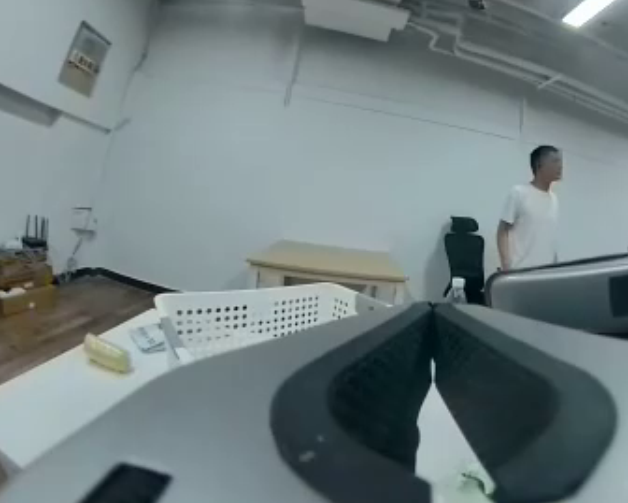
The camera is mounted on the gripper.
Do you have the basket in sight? yes
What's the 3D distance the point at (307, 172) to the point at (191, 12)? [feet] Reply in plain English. Going straight from the point at (307, 172) to the point at (191, 12) covers 7.4 feet.
